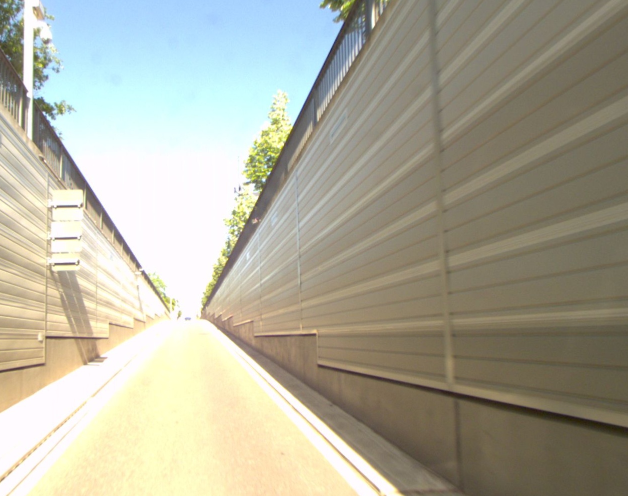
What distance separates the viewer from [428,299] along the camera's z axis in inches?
169

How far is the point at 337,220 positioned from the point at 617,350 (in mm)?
4351

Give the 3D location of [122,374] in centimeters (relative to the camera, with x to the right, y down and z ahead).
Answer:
(-470, 308, 1022)

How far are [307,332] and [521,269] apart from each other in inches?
211

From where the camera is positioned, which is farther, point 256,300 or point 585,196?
point 256,300

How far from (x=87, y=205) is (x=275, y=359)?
704cm

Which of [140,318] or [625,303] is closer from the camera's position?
[625,303]

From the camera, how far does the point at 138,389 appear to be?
27.4 feet

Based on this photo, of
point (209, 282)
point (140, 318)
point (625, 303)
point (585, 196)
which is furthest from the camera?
point (209, 282)

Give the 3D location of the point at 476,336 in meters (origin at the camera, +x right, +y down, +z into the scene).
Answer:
(1.08, 0.65, 3.62)

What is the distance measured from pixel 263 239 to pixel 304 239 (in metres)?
4.59

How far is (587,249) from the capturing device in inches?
111

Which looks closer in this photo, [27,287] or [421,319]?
[421,319]

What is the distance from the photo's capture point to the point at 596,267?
2767mm

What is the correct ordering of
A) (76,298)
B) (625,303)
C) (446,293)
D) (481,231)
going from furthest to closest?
(76,298) → (446,293) → (481,231) → (625,303)

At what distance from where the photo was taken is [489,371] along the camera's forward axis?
3468mm

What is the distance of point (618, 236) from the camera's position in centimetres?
269

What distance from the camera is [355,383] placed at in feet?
20.2

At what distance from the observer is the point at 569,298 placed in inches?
115

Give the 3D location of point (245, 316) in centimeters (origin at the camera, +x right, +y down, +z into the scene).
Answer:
(-269, 258, 1701)

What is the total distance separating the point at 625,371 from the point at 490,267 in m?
1.08

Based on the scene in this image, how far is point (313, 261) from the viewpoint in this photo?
25.9 ft

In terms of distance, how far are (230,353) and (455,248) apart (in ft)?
38.7
